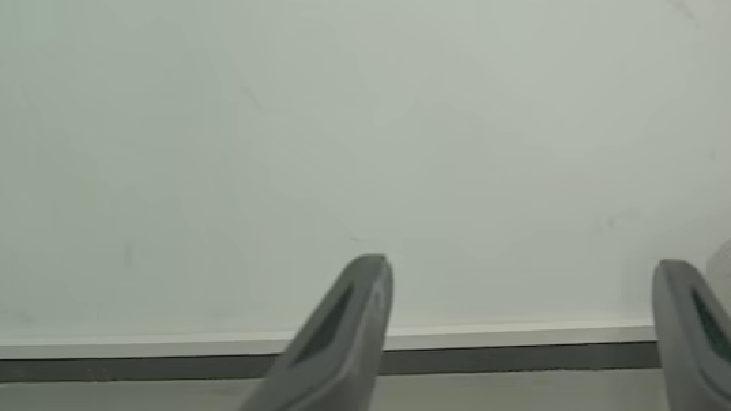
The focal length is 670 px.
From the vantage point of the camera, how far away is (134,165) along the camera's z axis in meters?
0.807

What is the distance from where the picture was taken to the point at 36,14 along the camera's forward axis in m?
0.749

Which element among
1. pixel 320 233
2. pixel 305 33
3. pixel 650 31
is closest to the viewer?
pixel 650 31

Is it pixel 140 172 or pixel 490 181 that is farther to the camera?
pixel 140 172

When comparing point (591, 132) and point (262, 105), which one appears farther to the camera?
point (262, 105)

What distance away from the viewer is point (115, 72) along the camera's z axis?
0.757m

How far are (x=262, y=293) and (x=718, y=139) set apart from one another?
557mm

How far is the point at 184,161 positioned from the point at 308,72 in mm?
182

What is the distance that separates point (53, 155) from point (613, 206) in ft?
2.021

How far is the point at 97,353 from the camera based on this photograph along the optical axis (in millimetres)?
947

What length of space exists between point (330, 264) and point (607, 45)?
1.317 feet

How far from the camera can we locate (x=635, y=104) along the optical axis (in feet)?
2.050

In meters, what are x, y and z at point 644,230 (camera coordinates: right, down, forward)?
(0.300, 0.026, 0.686)

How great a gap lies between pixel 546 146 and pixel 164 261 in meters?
0.477

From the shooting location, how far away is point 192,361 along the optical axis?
0.925 meters

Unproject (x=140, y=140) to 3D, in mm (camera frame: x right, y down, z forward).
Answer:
(-235, -68, 789)

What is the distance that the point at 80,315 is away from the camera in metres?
0.938

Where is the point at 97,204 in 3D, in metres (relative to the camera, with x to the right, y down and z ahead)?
(-0.299, 0.000, 0.846)

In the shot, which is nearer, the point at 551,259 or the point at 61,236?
the point at 551,259

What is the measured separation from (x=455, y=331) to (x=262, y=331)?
246 mm

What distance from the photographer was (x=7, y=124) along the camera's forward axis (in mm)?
822

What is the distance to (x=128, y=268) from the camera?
88.3 centimetres

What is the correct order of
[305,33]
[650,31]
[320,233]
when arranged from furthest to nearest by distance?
[320,233]
[305,33]
[650,31]
